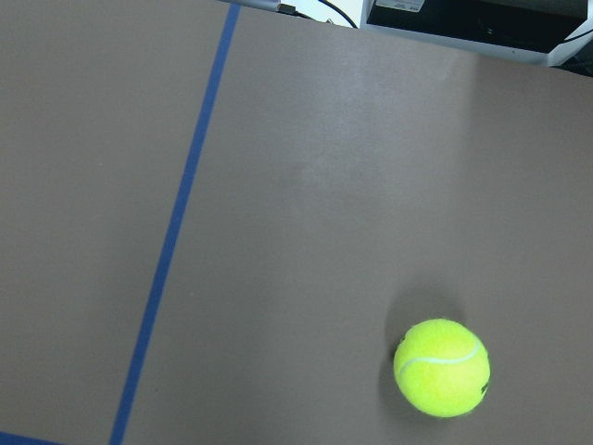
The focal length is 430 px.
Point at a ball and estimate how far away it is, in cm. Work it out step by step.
Location: (441, 366)
Opposite edges: (441, 319), (441, 416)
Apparent span = 416 - 319 = 97 px
Physical span ≈ 6.8 cm
Depth = focal length · physical span / apparent span = 430 · 6.8 / 97 = 30.1 cm
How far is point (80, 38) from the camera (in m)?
0.387
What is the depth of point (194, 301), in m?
0.355
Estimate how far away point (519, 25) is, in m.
0.464
